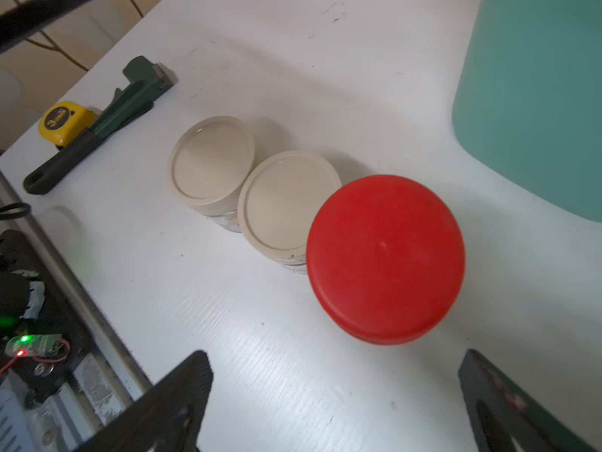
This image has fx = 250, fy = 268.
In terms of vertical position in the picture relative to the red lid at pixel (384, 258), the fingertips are further down.
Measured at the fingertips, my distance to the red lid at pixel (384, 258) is 5 cm.
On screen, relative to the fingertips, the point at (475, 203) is higher.
